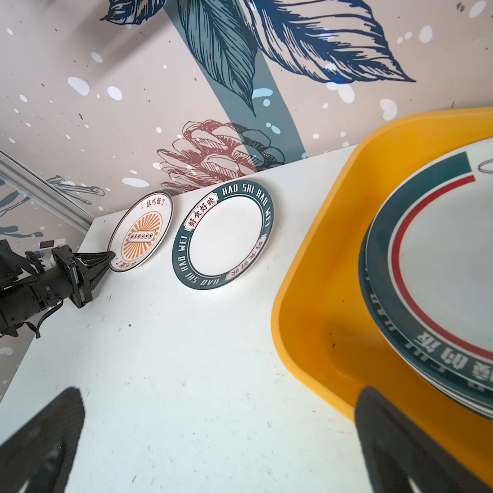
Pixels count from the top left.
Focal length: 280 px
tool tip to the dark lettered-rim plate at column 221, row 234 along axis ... 32.5 cm.
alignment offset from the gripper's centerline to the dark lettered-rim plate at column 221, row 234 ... 0.7 cm right, then 9.4 cm down.
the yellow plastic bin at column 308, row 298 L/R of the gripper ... Right.
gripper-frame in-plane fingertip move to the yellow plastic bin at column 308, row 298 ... 8.7 cm right, then 7.5 cm down.
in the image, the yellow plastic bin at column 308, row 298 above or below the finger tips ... Above.
